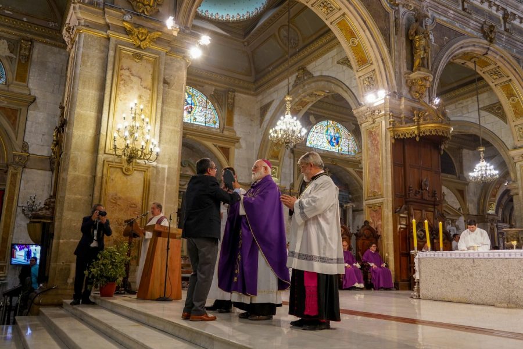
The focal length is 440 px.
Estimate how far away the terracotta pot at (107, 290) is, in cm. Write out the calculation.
Opposite edges: (99, 289), (115, 289)
Real size: about 23.9 cm
Apparent size = 115 - 99 = 16 px
Depth = focal length * real size / apparent size = 440 * 23.9 / 16 = 657.2 cm
